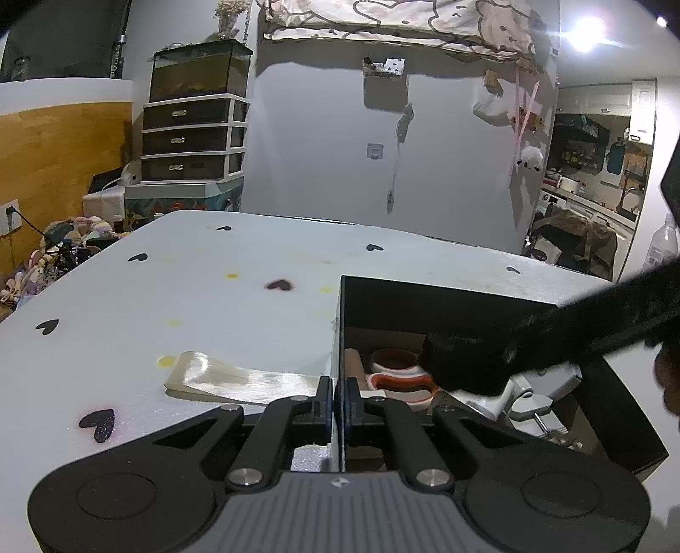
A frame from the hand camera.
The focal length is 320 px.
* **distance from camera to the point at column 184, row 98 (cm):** 73.6
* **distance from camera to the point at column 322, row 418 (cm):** 10.5
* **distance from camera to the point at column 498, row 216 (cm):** 107.4
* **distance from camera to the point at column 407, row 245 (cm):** 52.1
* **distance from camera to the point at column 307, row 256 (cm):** 43.0
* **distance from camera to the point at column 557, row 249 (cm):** 99.2
